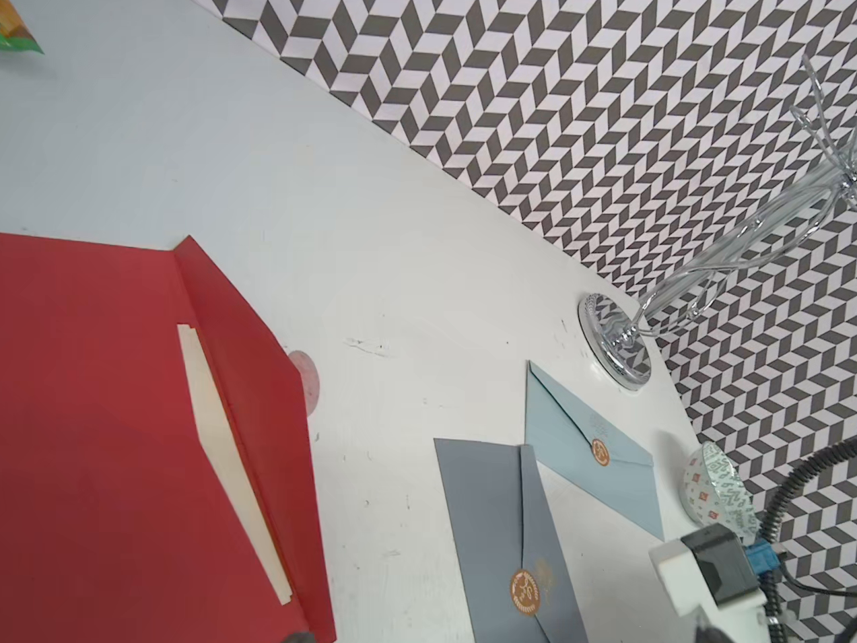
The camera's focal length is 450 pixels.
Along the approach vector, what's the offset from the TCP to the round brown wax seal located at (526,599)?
167 mm in the pointing direction.
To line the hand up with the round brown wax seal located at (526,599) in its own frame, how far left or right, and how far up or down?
Move the gripper 32 mm right and 194 mm down.
